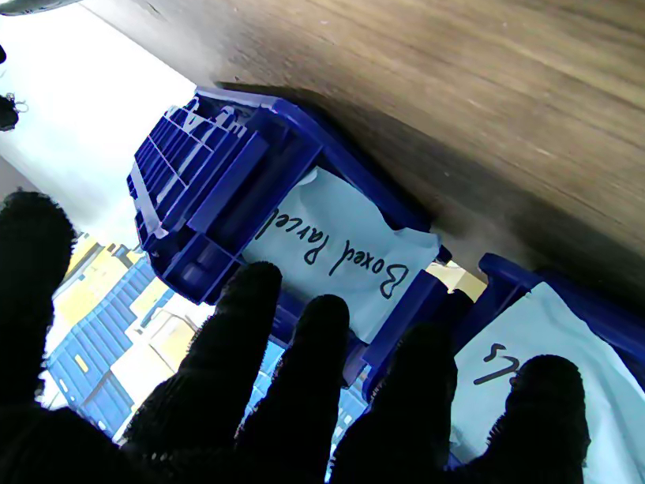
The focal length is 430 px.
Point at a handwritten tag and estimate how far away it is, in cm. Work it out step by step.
Location: (339, 253)
Edges: (308, 299), (373, 203)
Size in pixels = sqrt((373 - 308)^2 + (299 - 203)^2) = 116 px
Actual size: about 8.3 cm
Distance = focal length * actual size / size in pixels = 430 * 8.3 / 116 = 30.8 cm
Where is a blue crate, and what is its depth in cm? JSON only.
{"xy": [233, 147], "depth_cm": 26.4}
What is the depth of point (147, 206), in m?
0.331
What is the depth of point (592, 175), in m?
0.131
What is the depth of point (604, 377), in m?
0.193
